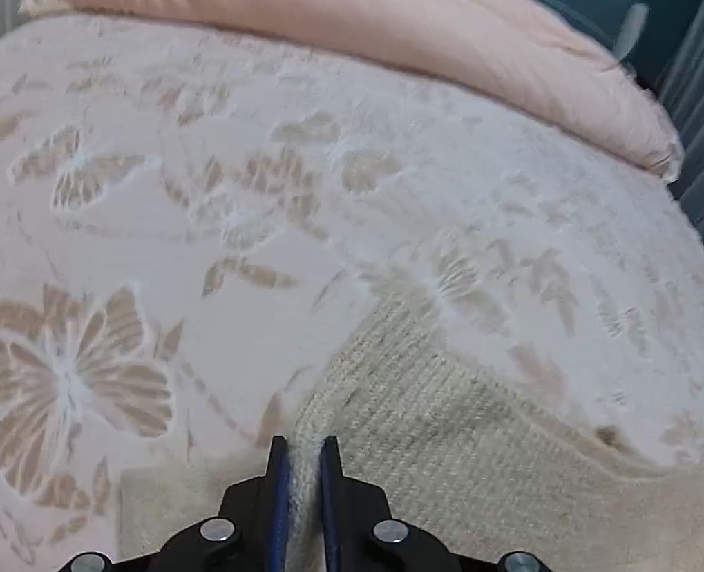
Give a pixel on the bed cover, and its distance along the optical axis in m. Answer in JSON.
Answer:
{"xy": [99, 249], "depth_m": 0.257}

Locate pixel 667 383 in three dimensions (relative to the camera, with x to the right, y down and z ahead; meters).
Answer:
(0.406, 0.105, 0.422)

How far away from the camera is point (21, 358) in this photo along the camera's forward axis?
18.7cm

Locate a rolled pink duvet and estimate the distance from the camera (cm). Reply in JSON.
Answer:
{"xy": [340, 7], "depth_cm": 63.2}

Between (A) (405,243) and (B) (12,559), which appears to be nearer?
(B) (12,559)

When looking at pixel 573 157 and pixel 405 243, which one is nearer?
pixel 405 243

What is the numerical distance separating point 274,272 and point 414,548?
249mm

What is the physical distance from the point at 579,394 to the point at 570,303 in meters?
0.12

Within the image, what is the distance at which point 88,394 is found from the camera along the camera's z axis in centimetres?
19.4

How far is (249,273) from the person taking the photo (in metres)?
0.29

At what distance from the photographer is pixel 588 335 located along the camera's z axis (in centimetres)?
40.0

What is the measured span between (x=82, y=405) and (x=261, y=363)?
4.29 inches

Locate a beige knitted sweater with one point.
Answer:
(479, 463)

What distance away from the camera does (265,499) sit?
0.264ft

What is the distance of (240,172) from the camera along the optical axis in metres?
0.36

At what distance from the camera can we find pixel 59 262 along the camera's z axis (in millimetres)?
237

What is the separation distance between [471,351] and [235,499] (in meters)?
0.26

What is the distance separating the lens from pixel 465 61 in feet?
2.48

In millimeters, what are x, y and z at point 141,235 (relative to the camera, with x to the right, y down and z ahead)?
(-149, -39, 278)
